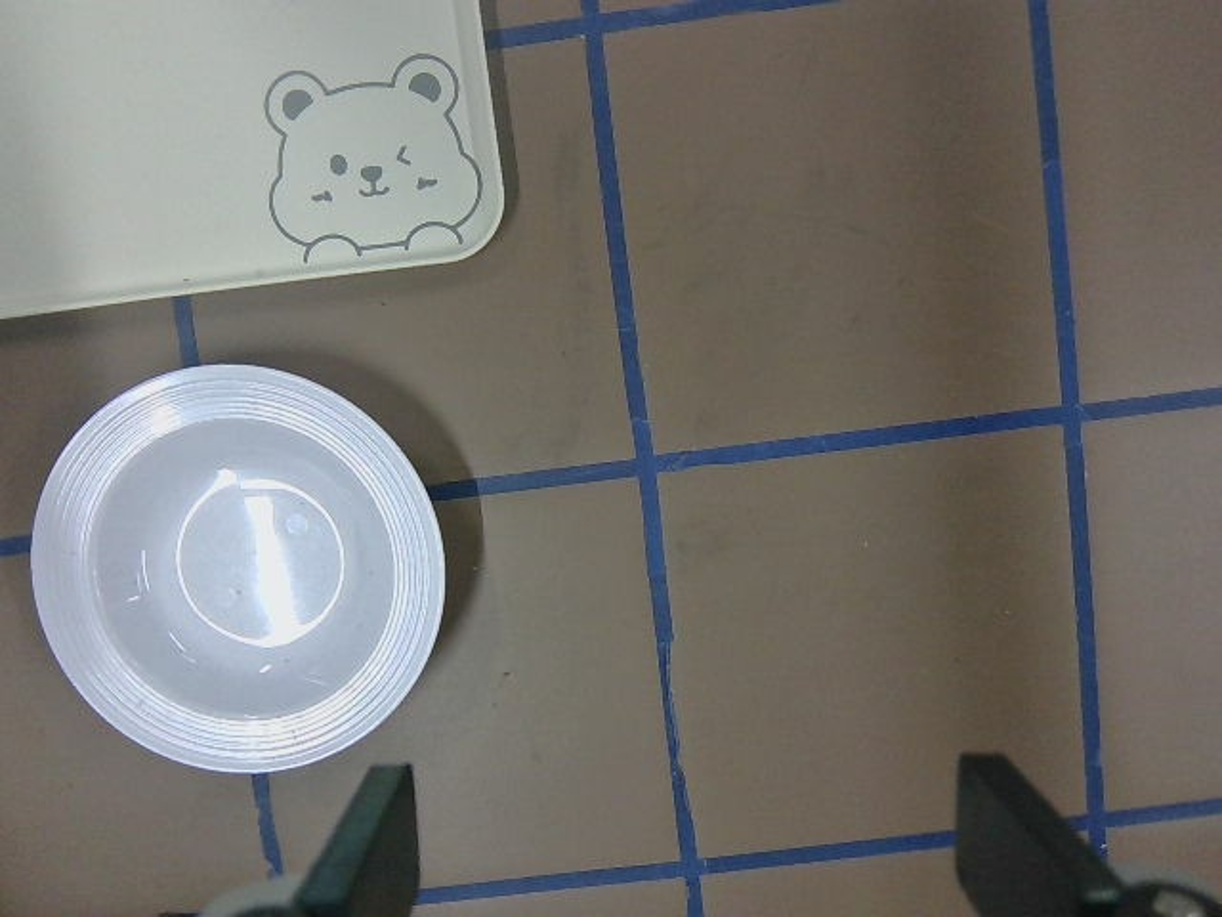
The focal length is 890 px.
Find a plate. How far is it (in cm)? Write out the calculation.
Pixel: (239, 564)
Opposite edges: (33, 568), (443, 568)
Size in pixels = 443 - 33 = 410 px
Real size ≈ 22.0 cm
Distance from the camera = focal length · real size / size in pixels = 890 · 22.0 / 410 = 47.8 cm
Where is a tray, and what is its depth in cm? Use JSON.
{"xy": [218, 144], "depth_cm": 47.8}
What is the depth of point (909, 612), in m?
0.502
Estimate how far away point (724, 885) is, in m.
0.520
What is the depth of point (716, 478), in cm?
49.6
